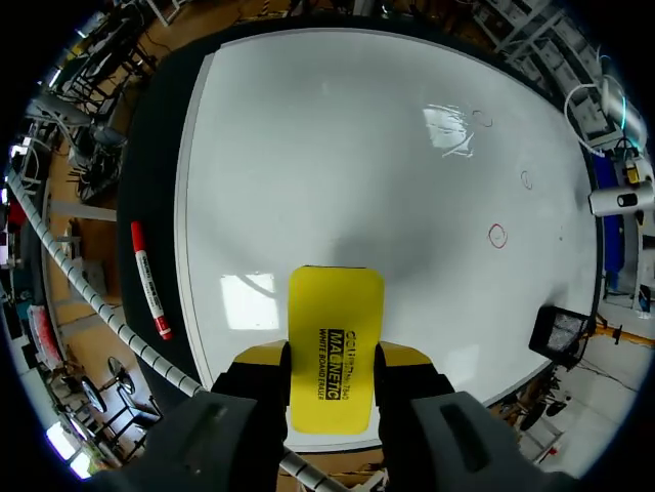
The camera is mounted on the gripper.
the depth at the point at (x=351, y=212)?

192 mm

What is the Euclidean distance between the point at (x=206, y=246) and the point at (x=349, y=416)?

189 mm

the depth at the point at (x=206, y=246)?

185 mm

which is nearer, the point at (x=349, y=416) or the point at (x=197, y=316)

The point at (x=349, y=416)

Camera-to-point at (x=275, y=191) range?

188 mm

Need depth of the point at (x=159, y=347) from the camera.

186 mm

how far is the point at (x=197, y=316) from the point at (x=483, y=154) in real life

379 mm

